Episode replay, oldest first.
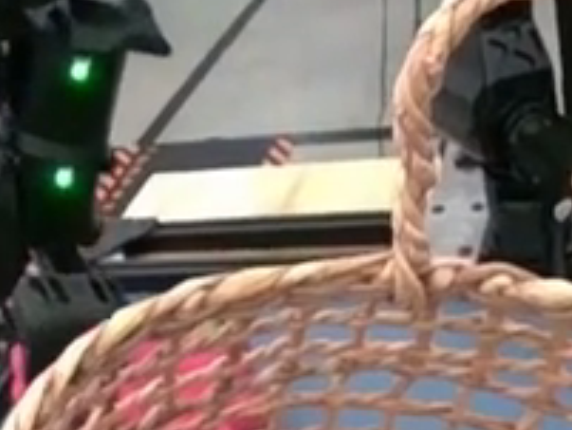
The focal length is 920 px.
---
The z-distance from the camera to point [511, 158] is 582 mm.
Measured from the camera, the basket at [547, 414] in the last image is 365 mm away.
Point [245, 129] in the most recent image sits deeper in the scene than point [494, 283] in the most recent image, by 2721 mm.
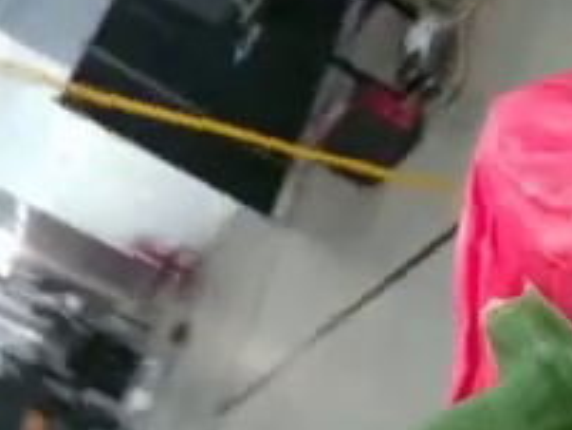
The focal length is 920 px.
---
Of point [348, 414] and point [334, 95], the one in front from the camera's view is point [348, 414].
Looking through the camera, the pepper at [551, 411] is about 92 mm away.
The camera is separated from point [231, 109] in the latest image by 4406 mm.
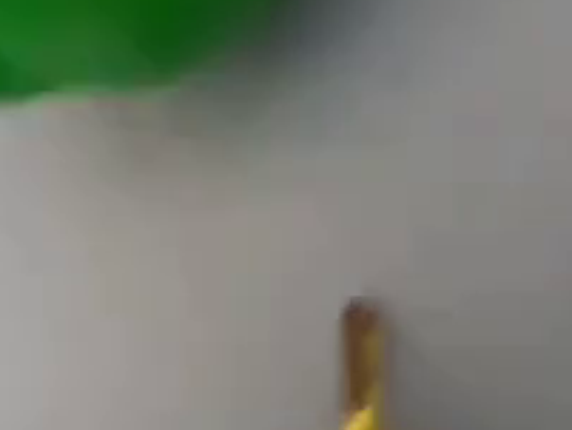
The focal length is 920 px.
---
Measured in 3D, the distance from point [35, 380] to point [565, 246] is 93 mm.
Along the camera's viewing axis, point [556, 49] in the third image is 132 mm out.
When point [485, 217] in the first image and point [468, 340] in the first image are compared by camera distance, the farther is point [485, 217] in the first image.
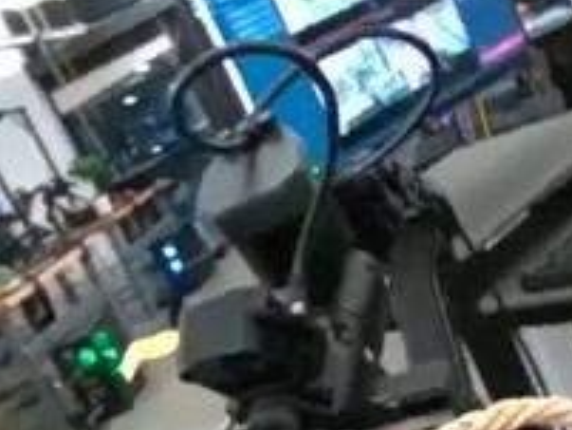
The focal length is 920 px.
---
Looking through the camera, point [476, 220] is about 1313 mm away.
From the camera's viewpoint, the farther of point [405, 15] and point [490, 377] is point [405, 15].
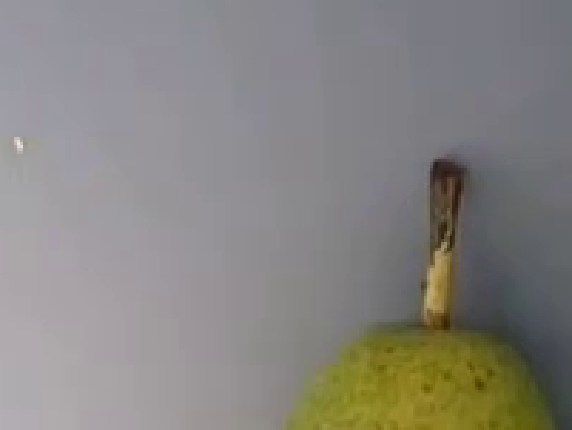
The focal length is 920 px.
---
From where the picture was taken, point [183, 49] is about 130 mm away.
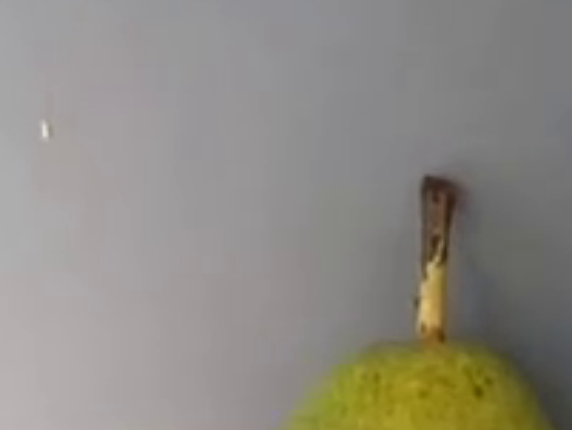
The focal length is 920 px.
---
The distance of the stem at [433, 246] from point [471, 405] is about 21 mm.
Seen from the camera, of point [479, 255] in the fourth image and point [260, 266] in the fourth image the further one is point [479, 255] in the fourth image.
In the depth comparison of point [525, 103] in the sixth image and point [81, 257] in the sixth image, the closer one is point [525, 103] in the sixth image.
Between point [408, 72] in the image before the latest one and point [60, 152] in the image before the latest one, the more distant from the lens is point [60, 152] in the image before the latest one.
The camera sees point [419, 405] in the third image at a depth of 136 mm.
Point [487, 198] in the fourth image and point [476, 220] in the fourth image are 103 mm apart.
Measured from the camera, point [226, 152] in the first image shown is 2940 mm away.
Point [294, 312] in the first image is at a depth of 330 mm.
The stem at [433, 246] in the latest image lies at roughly 108 mm from the camera.
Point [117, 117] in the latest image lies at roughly 125 mm from the camera.
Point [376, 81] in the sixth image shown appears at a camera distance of 108 mm.
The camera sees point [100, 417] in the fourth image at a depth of 4616 mm.
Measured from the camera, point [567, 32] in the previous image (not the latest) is 105 mm away.
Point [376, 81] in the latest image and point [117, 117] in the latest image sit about 37 mm from each other.
